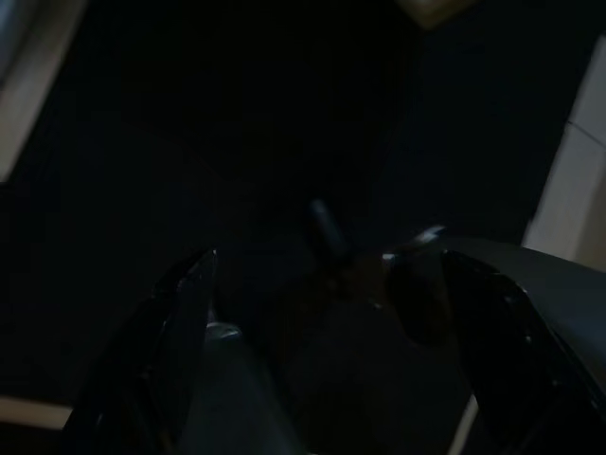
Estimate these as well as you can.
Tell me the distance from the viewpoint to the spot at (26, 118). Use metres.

Approximately 0.527 m.

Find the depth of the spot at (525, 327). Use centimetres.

Approximately 7.7 cm.

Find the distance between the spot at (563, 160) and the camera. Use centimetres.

Approximately 86.0 cm.

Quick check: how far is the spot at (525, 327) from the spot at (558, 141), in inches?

Approximately 37.7 in.

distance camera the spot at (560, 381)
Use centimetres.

Approximately 6.7 cm.

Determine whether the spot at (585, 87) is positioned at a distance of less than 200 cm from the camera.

Yes.

